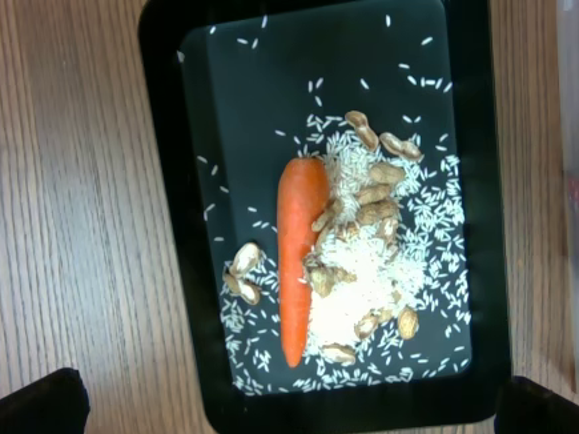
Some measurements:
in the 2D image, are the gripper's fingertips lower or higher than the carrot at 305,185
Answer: lower
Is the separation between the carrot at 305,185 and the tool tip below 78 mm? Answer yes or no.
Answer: no
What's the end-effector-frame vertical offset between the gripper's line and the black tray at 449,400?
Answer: down: 155 mm
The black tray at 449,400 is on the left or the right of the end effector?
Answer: right
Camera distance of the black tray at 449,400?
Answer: 295 mm
